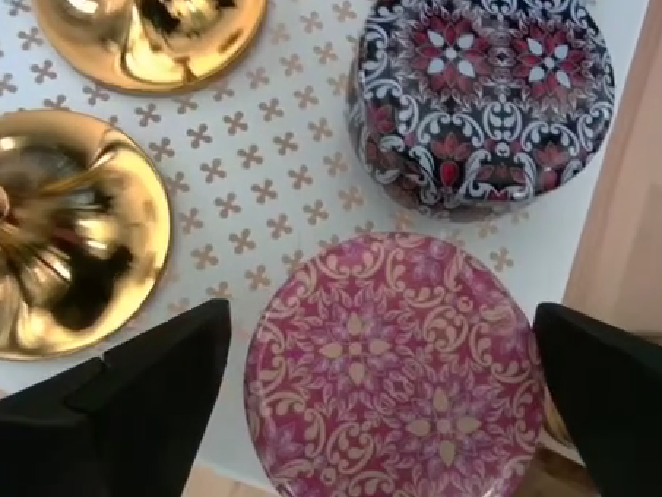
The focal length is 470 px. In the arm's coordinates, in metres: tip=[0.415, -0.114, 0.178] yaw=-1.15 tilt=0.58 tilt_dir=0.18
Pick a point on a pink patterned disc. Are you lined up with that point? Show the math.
Pink patterned disc: pixel (398, 358)
Spot straight below the gripper: (379, 320)
Offset right in the picture ≈ 0.000 m
Offset up in the picture ≈ -0.008 m
Picture right, in the arm's axes = (cos(yaw), sin(yaw)) = (cos(-1.15), sin(-1.15)) = (0.408, -0.913)
Picture up, in the arm's axes = (-sin(yaw), cos(yaw)) = (0.913, 0.408)
Move = offset right · picture right + offset up · picture up = 0.000 · (0.408, -0.913) + (-0.008) · (0.913, 0.408) = (-0.007, -0.003) m
New position = tip + move = (0.415, -0.114) + (-0.007, -0.003) = (0.408, -0.117) m
Distance to move = √((-0.007)² + (-0.003)²) = 0.008 m
Lined up (within 0.02 m)? 0.008 < 0.02, so yes
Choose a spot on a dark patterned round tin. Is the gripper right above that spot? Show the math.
Dark patterned round tin: pixel (485, 89)
Spot straight below the gripper: (379, 320)
Offset right in the picture ≈ 0.021 m
Offset up in the picture ≈ 0.050 m
Picture right, in the arm's axes = (cos(yaw), sin(yaw)) = (cos(-1.15), sin(-1.15)) = (0.408, -0.913)
Picture up, in the arm's axes = (-sin(yaw), cos(yaw)) = (0.913, 0.408)
Move = offset right · picture right + offset up · picture up = 0.021 · (0.408, -0.913) + 0.050 · (0.913, 0.408) = (0.054, 0.001) m
New position = tip + move = (0.415, -0.114) + (0.054, 0.001) = (0.469, -0.113) m
Distance to move = √(0.054² + 0.001²) = 0.054 m
Lined up (within 0.02 m)? 0.054 ≥ 0.02, so no
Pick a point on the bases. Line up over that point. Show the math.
Bases: pixel (31, 249)
Spot straight below the gripper: (379, 320)
Offset right in the picture ≈ -0.084 m
Offset up in the picture ≈ 0.018 m
Picture right, in the arm's axes = (cos(yaw), sin(yaw)) = (cos(-1.15), sin(-1.15)) = (0.408, -0.913)
Picture up, in the arm's axes = (-sin(yaw), cos(yaw)) = (0.913, 0.408)
Move = offset right · picture right + offset up · picture up = -0.084 · (0.408, -0.913) + 0.018 · (0.913, 0.408) = (-0.018, 0.084) m
New position = tip + move = (0.415, -0.114) + (-0.018, 0.084) = (0.397, -0.030) m
Distance to move = √((-0.018)² + 0.084²) = 0.086 m
Lined up to begin with (within 0.02 m)? 0.086 ≥ 0.02, so no
